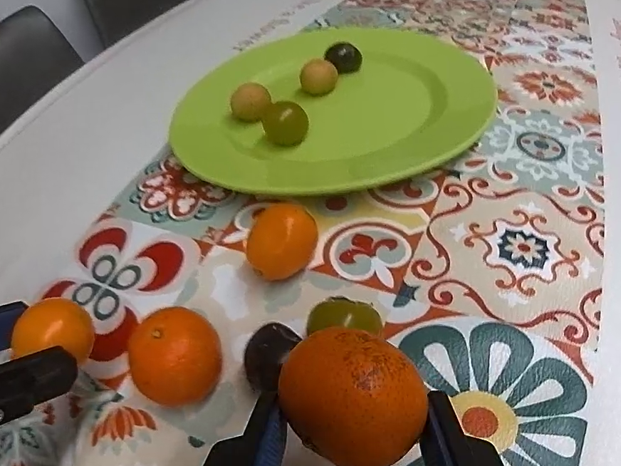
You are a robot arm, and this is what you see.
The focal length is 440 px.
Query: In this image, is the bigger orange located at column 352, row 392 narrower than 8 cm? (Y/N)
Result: Y
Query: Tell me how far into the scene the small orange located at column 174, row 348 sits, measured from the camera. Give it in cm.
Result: 15.1 cm
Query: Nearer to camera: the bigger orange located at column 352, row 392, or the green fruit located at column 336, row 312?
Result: the bigger orange
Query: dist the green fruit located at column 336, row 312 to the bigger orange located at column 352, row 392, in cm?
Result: 6.4 cm
